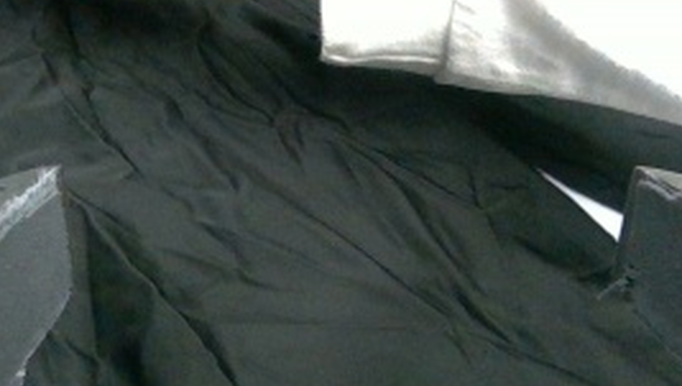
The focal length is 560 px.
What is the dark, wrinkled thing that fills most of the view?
A piece of dark fabric

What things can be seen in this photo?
A large wrinkled dark cloth, a piece of white or pale grey fabric, and two dark gripper fingers at the sides.

Does the camera see the spot at pixel (164, 210) at a greater distance than the spot at pixel (159, 364)? True or false?
true

what depth is the spot at pixel (512, 315) at
No need to be exact. Say it as you would aloud.
seven inches

Is it the spot at pixel (573, 11) or the spot at pixel (376, 75) that's closer to the camera?
the spot at pixel (573, 11)

From the camera's point of view, is the spot at pixel (47, 39) or the spot at (328, 264) farther away?
the spot at pixel (47, 39)

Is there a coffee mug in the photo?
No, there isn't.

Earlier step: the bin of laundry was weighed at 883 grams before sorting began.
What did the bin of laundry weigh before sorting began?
883 grams

